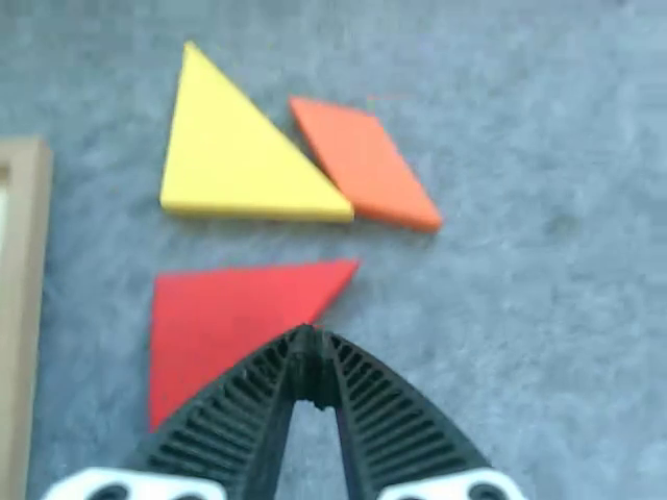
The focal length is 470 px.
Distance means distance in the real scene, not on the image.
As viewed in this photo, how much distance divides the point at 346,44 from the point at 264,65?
0.116 feet

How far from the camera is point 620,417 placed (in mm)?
150

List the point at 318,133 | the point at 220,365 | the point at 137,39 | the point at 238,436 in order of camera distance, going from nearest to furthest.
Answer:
the point at 238,436 < the point at 220,365 < the point at 318,133 < the point at 137,39

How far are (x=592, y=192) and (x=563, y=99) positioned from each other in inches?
1.61

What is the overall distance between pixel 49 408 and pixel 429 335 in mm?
126

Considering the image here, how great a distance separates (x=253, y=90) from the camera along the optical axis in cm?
18.9

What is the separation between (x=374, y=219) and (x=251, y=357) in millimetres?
81

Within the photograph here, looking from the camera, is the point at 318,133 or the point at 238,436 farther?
the point at 318,133

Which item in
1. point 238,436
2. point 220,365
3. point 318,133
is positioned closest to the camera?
point 238,436

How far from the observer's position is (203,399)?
0.305 ft

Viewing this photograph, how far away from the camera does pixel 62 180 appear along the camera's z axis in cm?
17.6

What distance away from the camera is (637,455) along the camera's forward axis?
146mm

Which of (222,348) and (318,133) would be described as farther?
(318,133)

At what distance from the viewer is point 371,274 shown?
16.5 cm

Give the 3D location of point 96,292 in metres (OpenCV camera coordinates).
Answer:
(-0.086, 0.014, 0.163)

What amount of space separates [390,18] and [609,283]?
137 millimetres

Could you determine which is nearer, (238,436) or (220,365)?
(238,436)

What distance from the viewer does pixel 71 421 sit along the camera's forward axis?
150 millimetres

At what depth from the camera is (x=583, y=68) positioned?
0.632 feet

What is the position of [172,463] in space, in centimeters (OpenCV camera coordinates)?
(-2.9, 3.5, 7.8)

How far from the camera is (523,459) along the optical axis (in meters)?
0.15

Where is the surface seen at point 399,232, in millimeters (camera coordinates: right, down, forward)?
(20, -6, 170)

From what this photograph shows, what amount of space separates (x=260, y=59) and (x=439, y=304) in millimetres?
122
